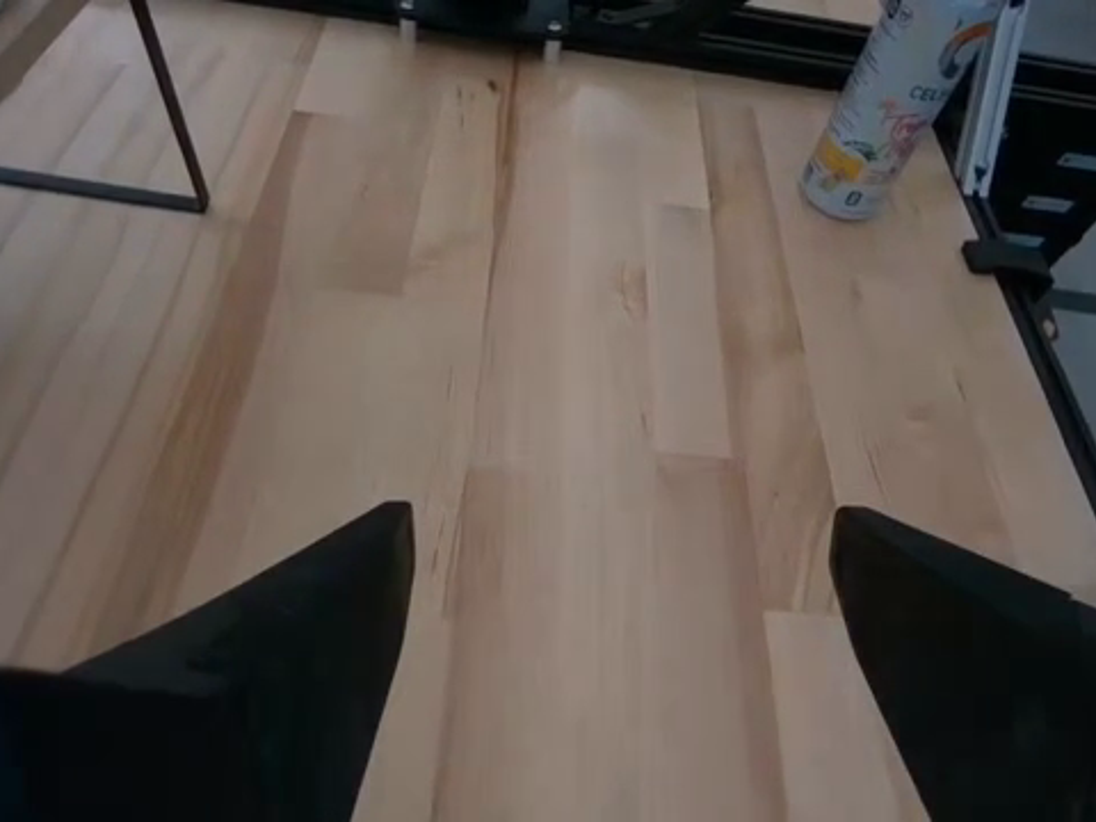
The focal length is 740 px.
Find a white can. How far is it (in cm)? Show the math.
Position in the image: (928, 35)
Edges: (855, 70), (932, 119)
Size in pixels = sqrt((932 - 855)^2 + (119 - 70)^2) = 91 px
Physical size: about 5.3 cm
Distance from the camera = focal length * physical size / size in pixels = 740 * 5.3 / 91 = 43.1 cm
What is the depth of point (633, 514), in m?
0.35
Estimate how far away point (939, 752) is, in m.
0.08
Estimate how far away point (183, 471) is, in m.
0.33
